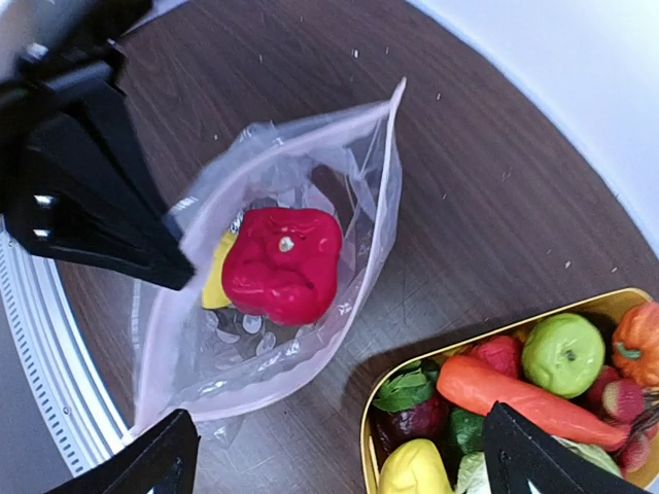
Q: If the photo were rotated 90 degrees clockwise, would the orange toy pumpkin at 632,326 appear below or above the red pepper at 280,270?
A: Below
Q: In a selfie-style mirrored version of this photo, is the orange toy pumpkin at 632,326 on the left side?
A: Yes
